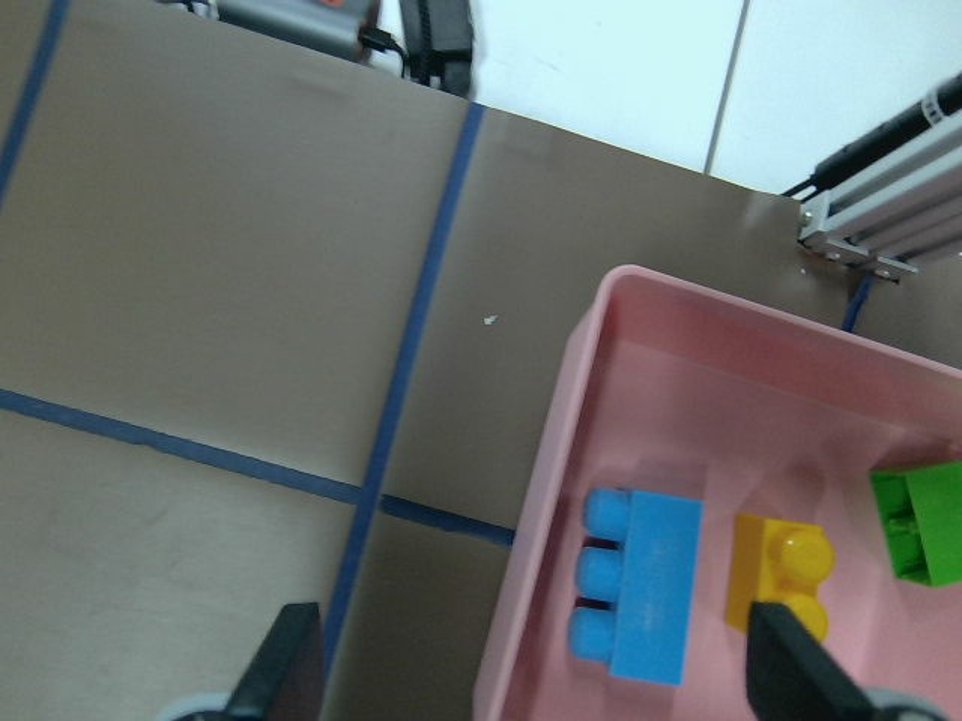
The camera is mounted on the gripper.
Q1. Tell me how much farther the gripper must advance to line up with the green brick.
(A) 8.5 inches
(B) 12.5 inches
A1. (A)

Q2. right of the claw: the green brick?
(A) No
(B) Yes
A2. (B)

Q3. What's the horizontal offset of the yellow block located at <783, 559> from the tool tip in this view?
(A) left: 5.3 inches
(B) right: 5.3 inches
A3. (B)

Q4. Tell me the along-axis distance from the gripper's tips to the blue block located at <647, 577>.
(A) 2.8 inches
(B) 1.7 inches
(C) 4.6 inches
(D) 7.6 inches
A4. (D)

